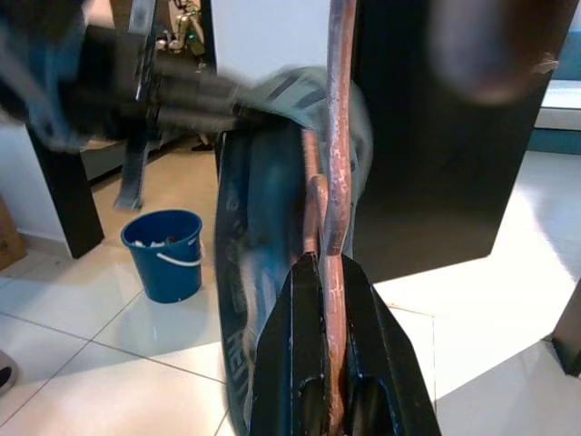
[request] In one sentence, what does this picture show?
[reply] It shows a close-up from a gripper camera of a long pinkish-brown strip and a blurry dark fabric-like item, in a room with a light tiled floor and a blue bucket.
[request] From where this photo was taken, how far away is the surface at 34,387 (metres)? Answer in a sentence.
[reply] The picture puts the surface at 34,387 at a depth of 1.031 metres.
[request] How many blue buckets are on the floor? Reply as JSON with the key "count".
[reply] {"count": 1}
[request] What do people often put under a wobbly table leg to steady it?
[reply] A folded piece of paper or card
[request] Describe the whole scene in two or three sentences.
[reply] A black gripper reaches into a room with a shiny, light tiled floor, with a long pinkish-brown strip running up the middle of the view. Behind it is a blurry dark and greyish-green item that looks like fabric or a bag, with a blue bucket to its left. A large black panel stands behind on the right, and blurry dark shapes fill the upper left.
